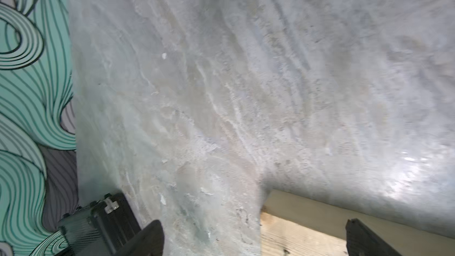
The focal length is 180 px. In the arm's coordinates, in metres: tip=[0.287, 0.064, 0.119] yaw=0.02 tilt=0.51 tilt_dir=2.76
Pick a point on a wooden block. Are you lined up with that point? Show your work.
Wooden block: pixel (302, 224)
Spot straight below the gripper: (303, 149)
Offset right in the picture ~ 0.010 m
Offset up in the picture ~ -0.060 m
Picture right, in the arm's axes = (cos(yaw), sin(yaw)) = (cos(0.02), sin(0.02)) = (1.000, 0.020)
Picture up, in the arm's axes = (-sin(yaw), cos(yaw)) = (-0.020, 1.000)
Move = offset right * picture right + offset up * picture up = 0.010 * (1.000, 0.020) + (-0.060) * (-0.020, 1.000) = (0.011, -0.060) m
New position = tip + move = (0.287, 0.064) + (0.011, -0.060) = (0.298, 0.004) m
Distance to move = sqrt(0.011**2 + (-0.060)**2) = 0.061 m
Lined up (within 0.02 m)? 0.061 >= 0.02, so no
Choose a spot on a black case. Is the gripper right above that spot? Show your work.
Black case: pixel (102, 225)
Spot straight below the gripper: (303, 149)
Offset right in the picture ~ -0.380 m
Offset up in the picture ~ -0.210 m
Picture right, in the arm's axes = (cos(yaw), sin(yaw)) = (cos(0.02), sin(0.02)) = (1.000, 0.020)
Picture up, in the arm's axes = (-sin(yaw), cos(yaw)) = (-0.020, 1.000)
Move = offset right * picture right + offset up * picture up = -0.380 * (1.000, 0.020) + (-0.210) * (-0.020, 1.000) = (-0.376, -0.218) m
New position = tip + move = (0.287, 0.064) + (-0.376, -0.218) = (-0.089, -0.154) m
Distance to move = sqrt((-0.376)**2 + (-0.218)**2) = 0.435 m
Lined up (within 0.02 m)? 0.435 >= 0.02, so no
